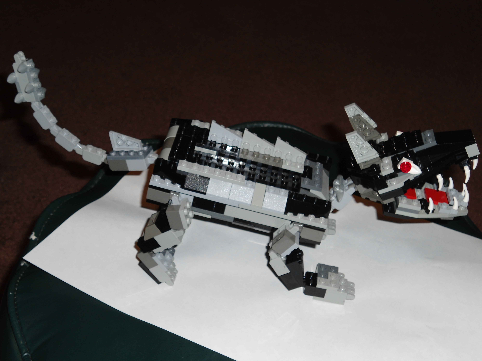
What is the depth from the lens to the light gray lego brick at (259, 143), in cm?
53.4
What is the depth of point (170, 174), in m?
0.513
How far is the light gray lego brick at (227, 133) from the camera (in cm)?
53.4
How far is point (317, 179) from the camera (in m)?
0.540
